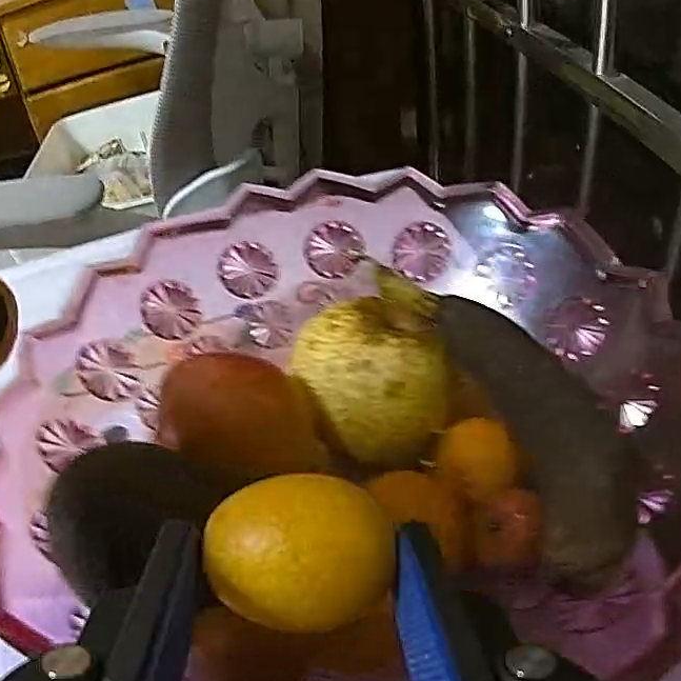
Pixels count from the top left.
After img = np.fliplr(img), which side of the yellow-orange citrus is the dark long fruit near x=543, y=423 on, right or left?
left
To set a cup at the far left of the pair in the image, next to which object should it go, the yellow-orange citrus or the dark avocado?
the dark avocado
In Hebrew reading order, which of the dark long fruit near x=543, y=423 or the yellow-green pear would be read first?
the dark long fruit
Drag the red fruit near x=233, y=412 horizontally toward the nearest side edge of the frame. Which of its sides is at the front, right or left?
left
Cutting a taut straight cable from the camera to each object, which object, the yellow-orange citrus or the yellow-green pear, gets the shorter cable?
the yellow-orange citrus
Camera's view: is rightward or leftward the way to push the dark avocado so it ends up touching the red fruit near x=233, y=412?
rightward
